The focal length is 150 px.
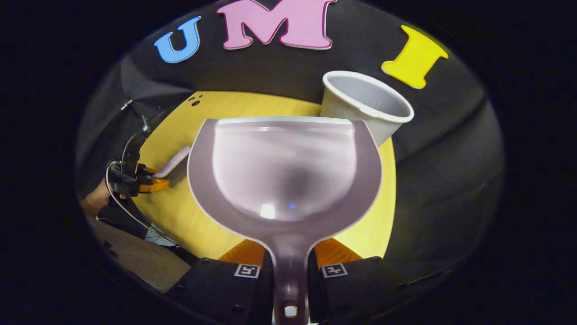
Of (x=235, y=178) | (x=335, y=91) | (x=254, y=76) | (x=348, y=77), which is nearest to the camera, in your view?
(x=235, y=178)

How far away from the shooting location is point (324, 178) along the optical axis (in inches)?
6.50

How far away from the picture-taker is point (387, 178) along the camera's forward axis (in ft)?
1.309

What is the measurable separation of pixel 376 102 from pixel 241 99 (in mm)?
550

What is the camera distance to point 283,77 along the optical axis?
44.2cm

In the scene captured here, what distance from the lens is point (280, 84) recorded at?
1.597 ft

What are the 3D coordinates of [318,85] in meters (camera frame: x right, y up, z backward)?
(0.107, 0.330, -0.439)

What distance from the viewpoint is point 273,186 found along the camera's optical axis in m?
0.162

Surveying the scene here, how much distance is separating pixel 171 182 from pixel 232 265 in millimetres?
480

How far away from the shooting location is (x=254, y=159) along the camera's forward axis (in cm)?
17.0

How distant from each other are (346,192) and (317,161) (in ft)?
0.178

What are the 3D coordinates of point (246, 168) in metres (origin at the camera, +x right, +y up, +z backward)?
(-0.051, -0.003, -0.167)

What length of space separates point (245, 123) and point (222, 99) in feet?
1.852

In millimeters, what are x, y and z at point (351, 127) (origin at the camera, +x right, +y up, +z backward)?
(83, 58, -174)

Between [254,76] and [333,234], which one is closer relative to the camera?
[333,234]

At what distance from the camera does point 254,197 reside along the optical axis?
0.155 metres

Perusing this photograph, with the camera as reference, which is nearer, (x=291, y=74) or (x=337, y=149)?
(x=337, y=149)

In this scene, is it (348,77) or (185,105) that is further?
(185,105)

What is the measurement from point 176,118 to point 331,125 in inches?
28.92

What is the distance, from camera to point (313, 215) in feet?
0.479

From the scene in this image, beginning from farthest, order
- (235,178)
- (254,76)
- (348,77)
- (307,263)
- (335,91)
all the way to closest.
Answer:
(254,76)
(348,77)
(335,91)
(235,178)
(307,263)

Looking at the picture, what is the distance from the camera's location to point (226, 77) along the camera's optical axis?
0.480 metres

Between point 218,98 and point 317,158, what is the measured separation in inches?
26.31
